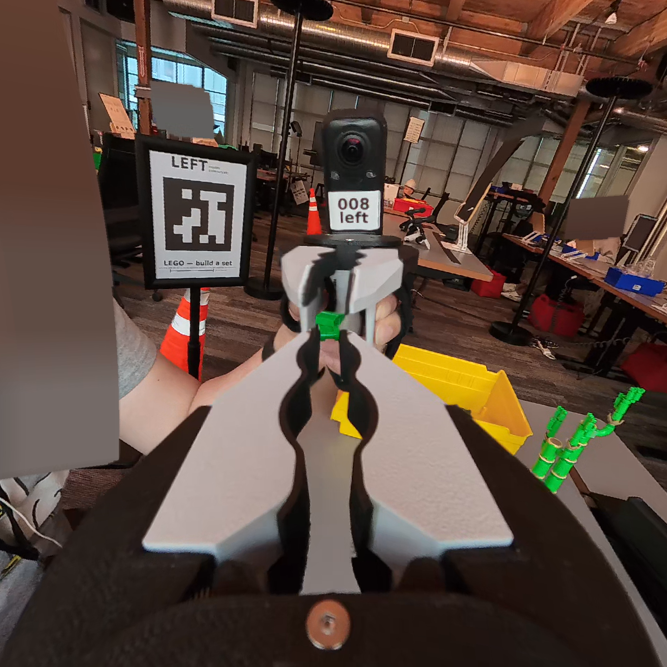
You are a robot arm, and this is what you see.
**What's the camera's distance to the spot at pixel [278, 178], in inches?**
110.7 in

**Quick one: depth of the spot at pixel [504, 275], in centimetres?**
501.4 cm

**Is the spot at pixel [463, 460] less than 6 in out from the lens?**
yes

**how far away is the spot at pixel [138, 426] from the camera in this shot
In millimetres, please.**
401 mm

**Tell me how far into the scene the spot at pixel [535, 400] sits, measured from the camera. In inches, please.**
95.3 in

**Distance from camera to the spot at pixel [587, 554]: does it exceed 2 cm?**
yes

